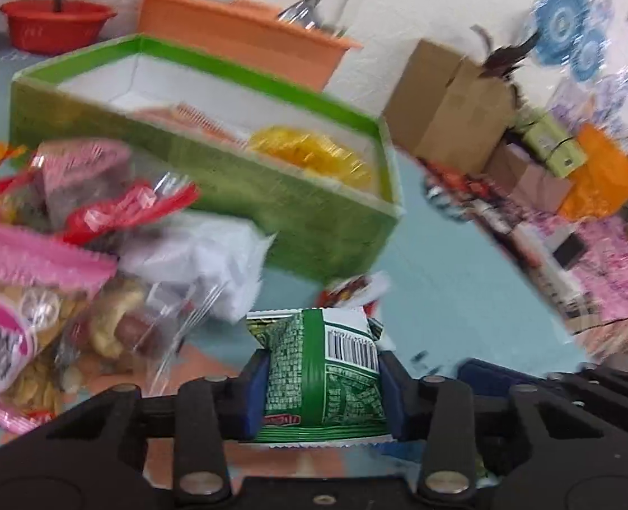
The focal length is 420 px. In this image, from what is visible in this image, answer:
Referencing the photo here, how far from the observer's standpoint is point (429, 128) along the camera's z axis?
0.824m

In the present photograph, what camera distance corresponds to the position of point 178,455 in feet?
0.218

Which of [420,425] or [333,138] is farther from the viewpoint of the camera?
[333,138]

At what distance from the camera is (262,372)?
0.402 ft

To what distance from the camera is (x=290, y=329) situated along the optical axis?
14.1 cm

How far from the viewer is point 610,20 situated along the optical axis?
0.977m

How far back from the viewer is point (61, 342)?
142 millimetres

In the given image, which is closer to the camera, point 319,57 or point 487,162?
point 319,57

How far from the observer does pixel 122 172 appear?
0.183 meters

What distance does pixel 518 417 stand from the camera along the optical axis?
0.079m

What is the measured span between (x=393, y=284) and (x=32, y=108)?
0.289 m

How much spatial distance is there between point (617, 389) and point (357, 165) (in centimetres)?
26.5

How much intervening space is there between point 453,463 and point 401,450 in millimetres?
140

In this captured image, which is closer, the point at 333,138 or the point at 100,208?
the point at 100,208

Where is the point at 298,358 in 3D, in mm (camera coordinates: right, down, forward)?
(-5, 34, 134)

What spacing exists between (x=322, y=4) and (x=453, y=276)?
2.021ft

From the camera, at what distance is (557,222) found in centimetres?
101.7

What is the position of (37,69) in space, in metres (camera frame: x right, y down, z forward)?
(-0.196, -0.132, 0.225)

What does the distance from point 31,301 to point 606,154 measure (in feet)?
4.663

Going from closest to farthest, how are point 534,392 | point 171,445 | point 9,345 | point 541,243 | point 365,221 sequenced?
1. point 534,392
2. point 9,345
3. point 171,445
4. point 365,221
5. point 541,243

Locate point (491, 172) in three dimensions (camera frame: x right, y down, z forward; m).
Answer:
(0.442, -0.207, 0.960)

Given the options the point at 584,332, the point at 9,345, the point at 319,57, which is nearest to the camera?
the point at 9,345

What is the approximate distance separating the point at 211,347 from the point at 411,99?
31.84 inches
